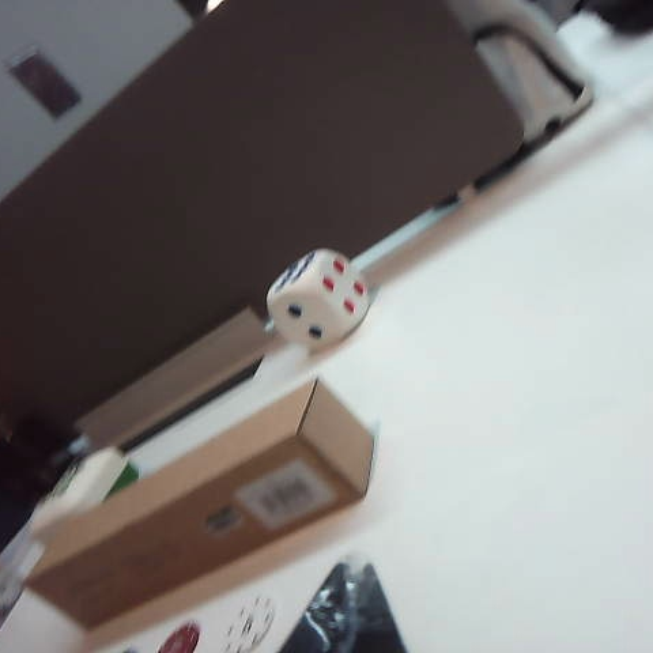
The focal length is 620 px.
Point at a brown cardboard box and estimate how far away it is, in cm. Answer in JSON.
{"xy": [293, 463], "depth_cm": 39.4}
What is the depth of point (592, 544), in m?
0.269
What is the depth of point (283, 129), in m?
0.719
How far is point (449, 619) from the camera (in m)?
0.286
